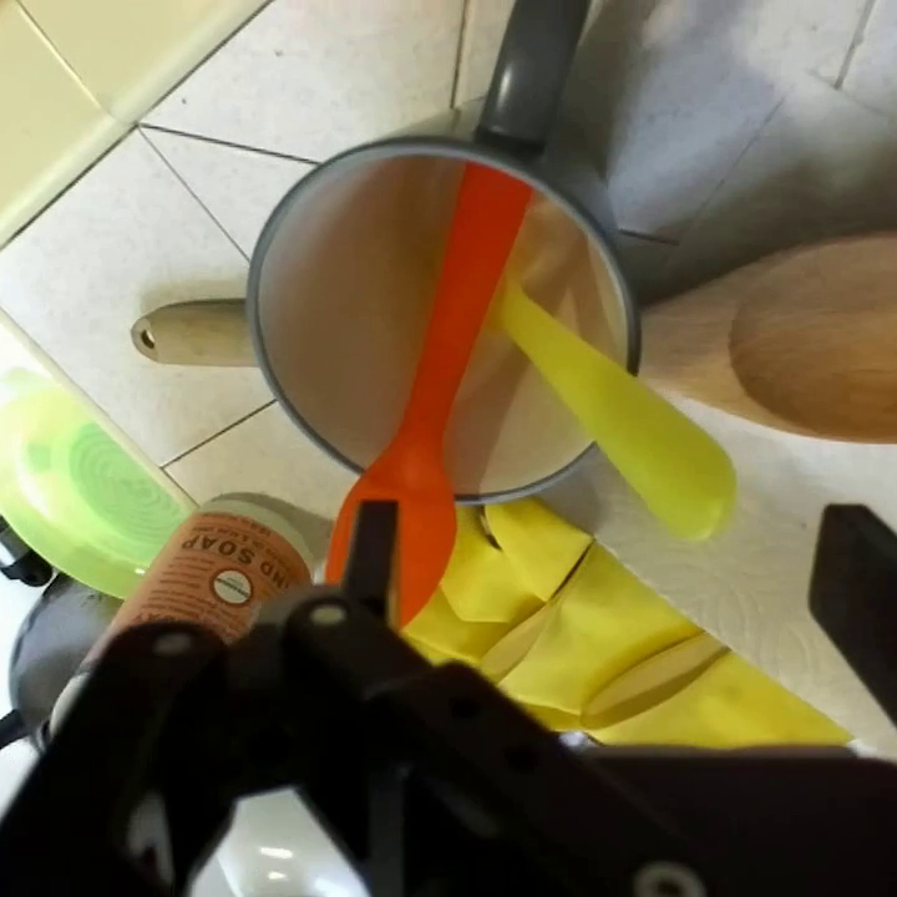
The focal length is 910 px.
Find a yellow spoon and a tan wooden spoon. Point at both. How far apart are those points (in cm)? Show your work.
Yellow spoon: at (669, 459), depth ~ 17.3 cm
Tan wooden spoon: at (862, 340), depth ~ 27.1 cm
Gap in the image plane ~ 8.9 cm
Depth gap = 27.1 - 17.3 = 9.8 cm
Distance = sqrt(gap in the image plane**2 + depth gap**2) = sqrt(8.9**2 + 9.8**2) = 13.2 cm
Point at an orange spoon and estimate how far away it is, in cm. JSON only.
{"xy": [404, 477], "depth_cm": 23.9}
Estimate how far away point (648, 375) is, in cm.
29.4
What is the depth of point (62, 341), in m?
0.38
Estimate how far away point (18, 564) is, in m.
0.74
